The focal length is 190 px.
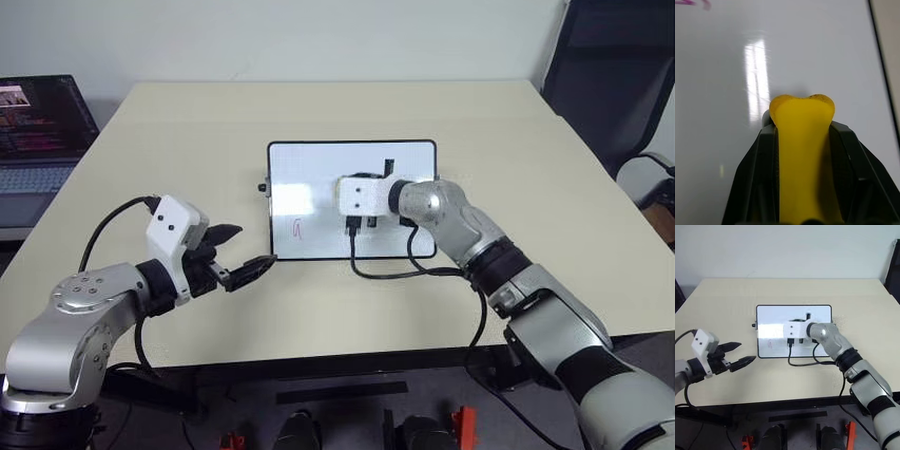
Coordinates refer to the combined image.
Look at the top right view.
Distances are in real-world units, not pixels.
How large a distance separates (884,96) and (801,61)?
6.2 cm

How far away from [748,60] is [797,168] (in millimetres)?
71

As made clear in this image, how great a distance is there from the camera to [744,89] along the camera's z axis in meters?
0.111

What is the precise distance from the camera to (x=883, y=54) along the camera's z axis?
0.133 metres

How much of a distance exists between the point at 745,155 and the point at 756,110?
4.4 cm

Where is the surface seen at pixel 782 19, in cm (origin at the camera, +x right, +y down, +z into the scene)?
(-0.3, -6.3, 12.4)

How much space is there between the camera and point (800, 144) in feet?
0.288

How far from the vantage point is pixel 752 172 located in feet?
0.208

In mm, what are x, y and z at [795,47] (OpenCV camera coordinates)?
(5, -44, 123)

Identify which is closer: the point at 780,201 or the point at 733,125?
the point at 780,201

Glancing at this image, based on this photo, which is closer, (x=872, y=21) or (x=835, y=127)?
(x=835, y=127)

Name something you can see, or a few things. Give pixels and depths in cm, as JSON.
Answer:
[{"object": "yellow eraser", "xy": [803, 141], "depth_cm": 8.8}]

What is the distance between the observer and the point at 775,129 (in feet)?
0.284

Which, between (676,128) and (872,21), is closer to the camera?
(676,128)

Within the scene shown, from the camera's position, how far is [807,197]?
8.3cm

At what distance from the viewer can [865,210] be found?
0.065m

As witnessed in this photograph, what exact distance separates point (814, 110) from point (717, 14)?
0.281ft

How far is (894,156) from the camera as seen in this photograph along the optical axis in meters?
0.121
